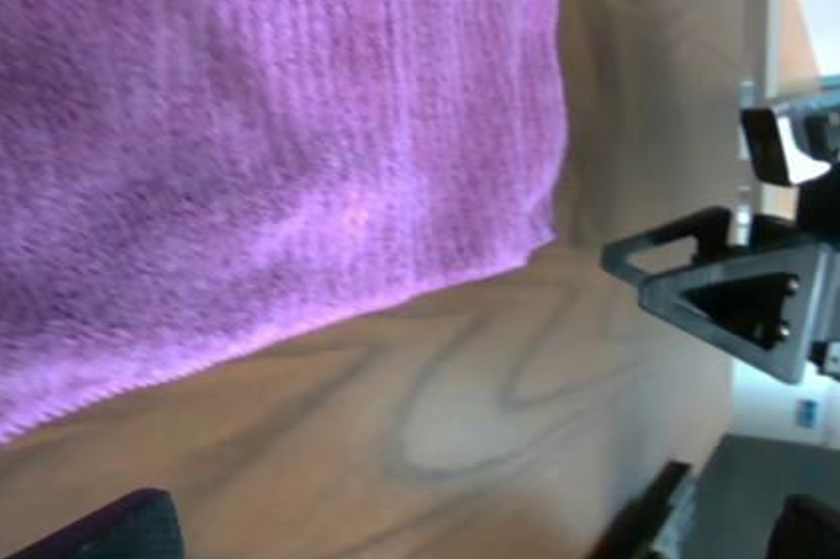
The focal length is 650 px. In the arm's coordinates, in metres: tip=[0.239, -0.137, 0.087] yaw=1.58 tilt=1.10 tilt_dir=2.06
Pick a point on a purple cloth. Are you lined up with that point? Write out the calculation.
Purple cloth: pixel (193, 143)
Spot straight below the gripper: (81, 432)
Gap right in the picture ≈ 0.028 m
Gap up in the picture ≈ 0.070 m
Picture right, in the arm's axes = (cos(yaw), sin(yaw)) = (cos(1.58), sin(1.58)) = (-0.009, 1.000)
Picture up, in the arm's axes = (-sin(yaw), cos(yaw)) = (-1.000, -0.009)
Move = gap right * picture right + gap up * picture up = 0.028 * (-0.009, 1.000) + 0.070 * (-1.000, -0.009) = (-0.070, 0.027) m
Target = tip + move = (0.239, -0.137) + (-0.070, 0.027) = (0.169, -0.110) m
Distance to move = sqrt((-0.070)^2 + 0.027^2) = 0.075 m
Lined up (within 0.02 m)? 0.075 >= 0.02, so no
